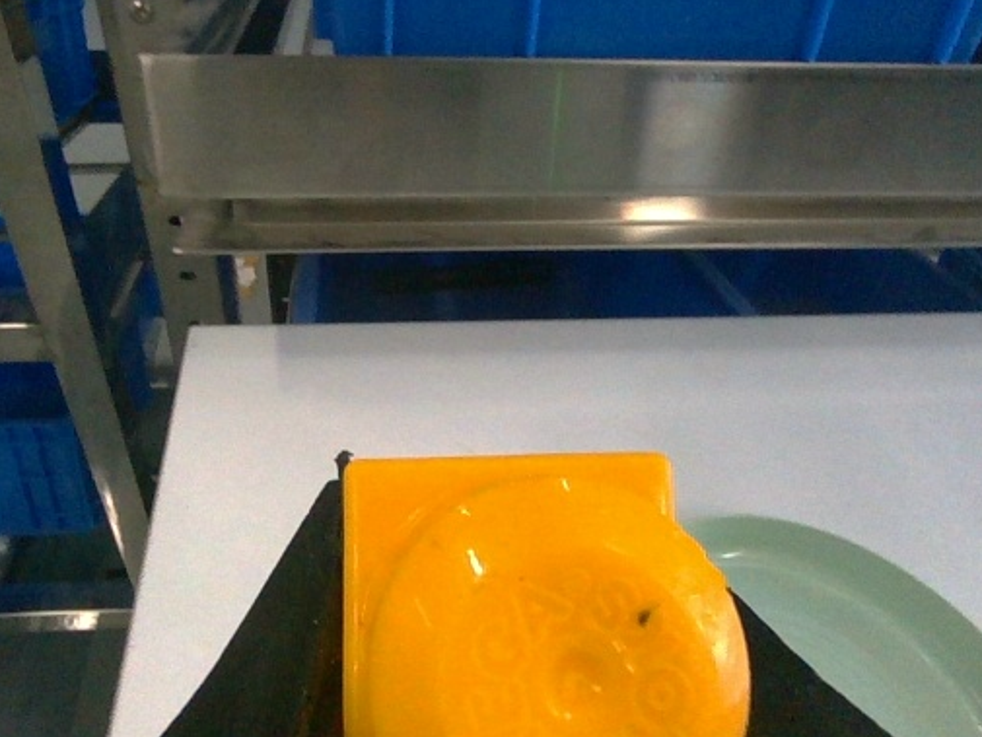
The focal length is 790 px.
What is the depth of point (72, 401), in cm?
62.3
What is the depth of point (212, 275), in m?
0.55
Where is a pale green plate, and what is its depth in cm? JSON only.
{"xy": [883, 629], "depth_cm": 33.2}
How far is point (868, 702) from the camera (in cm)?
31.4
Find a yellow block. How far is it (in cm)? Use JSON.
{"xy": [541, 621], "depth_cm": 6.3}
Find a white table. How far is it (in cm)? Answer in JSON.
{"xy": [580, 389], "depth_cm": 45.4}
